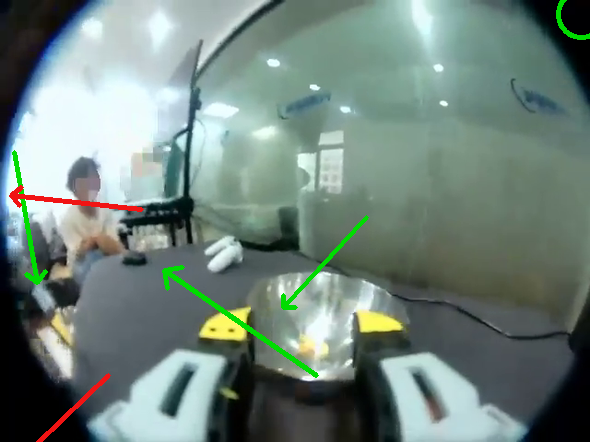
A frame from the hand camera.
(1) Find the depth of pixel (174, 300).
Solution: 0.307 metres
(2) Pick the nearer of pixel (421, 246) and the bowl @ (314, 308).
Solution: the bowl @ (314, 308)
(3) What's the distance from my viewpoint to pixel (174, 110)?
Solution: 0.566 metres
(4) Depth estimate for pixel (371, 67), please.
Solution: 0.422 metres
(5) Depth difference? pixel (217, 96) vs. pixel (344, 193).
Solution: 0.491 metres
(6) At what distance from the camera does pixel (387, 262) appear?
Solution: 0.505 metres
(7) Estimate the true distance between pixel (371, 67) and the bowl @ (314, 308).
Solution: 0.647 metres
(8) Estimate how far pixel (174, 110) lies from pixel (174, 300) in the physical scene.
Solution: 0.727 metres
